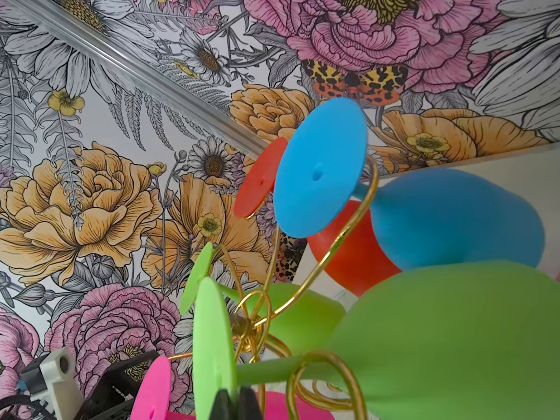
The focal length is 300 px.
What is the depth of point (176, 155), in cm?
77.1
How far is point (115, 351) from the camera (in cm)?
72.8
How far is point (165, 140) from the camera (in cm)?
76.1
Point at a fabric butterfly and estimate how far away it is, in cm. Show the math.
Location: (375, 85)
Endpoints: (313, 80), (402, 86)
Size in pixels = √((402 - 313)² + (86 - 80)²) = 89 px
Physical size ≈ 13.7 cm
Distance = focal length × physical size / size in pixels = 300 × 13.7 / 89 = 46.2 cm
